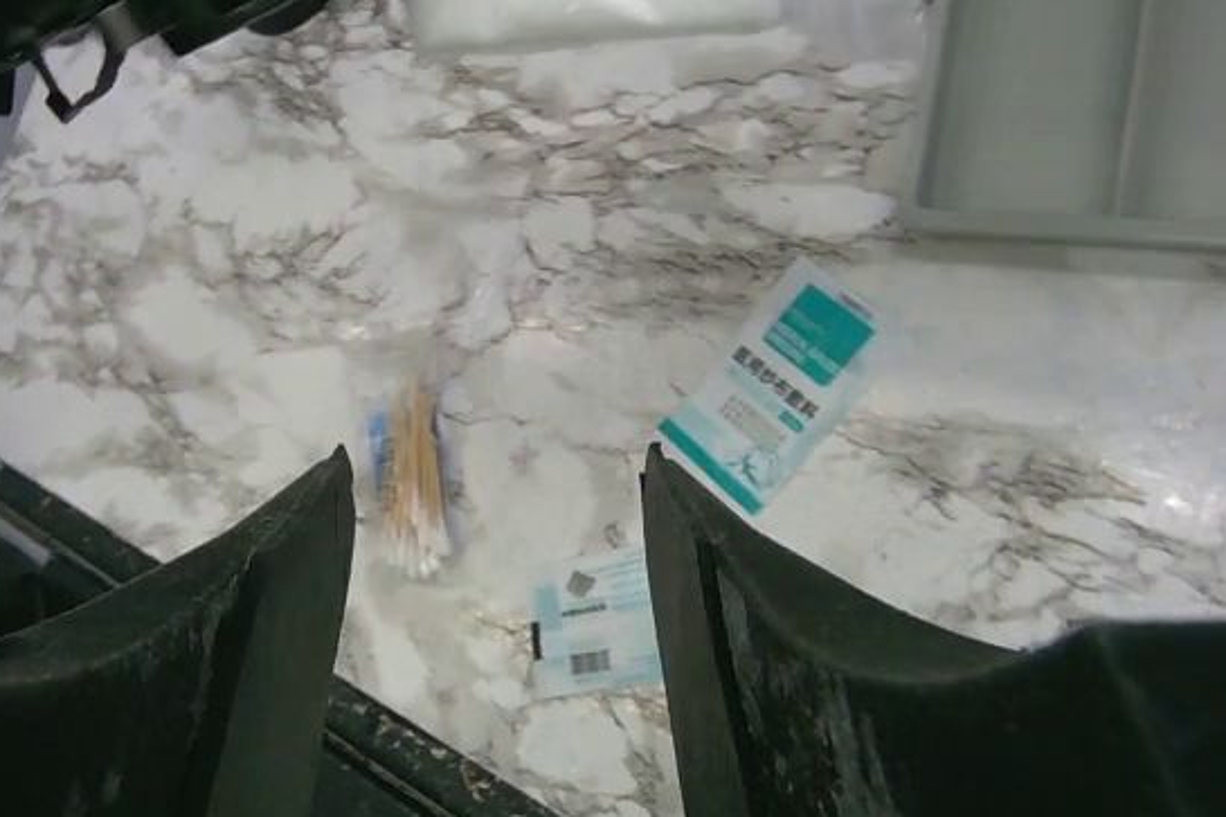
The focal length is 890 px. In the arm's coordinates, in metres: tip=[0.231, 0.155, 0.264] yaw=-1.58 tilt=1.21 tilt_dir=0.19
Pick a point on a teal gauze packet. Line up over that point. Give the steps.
Teal gauze packet: at (792, 370)
Where the gripper would land: (809, 561)
Gap right in the image ≈ 0.002 m
Gap up in the image ≈ 0.079 m
Image right, in the arm's axes = (cos(yaw), sin(yaw)) = (cos(-1.58), sin(-1.58)) = (-0.009, -1.000)
Image up, in the arm's axes = (-sin(yaw), cos(yaw)) = (1.000, -0.009)
Move = gap right * image right + gap up * image up = 0.002 * (-0.009, -1.000) + 0.079 * (1.000, -0.009) = (0.079, -0.003) m
Goal = tip + move = (0.231, 0.155) + (0.079, -0.003) = (0.310, 0.152) m
Length of the move = sqrt(0.079^2 + (-0.003)^2) = 0.079 m
Lined up before the move (within 0.02 m)? 0.079 >= 0.02, so no
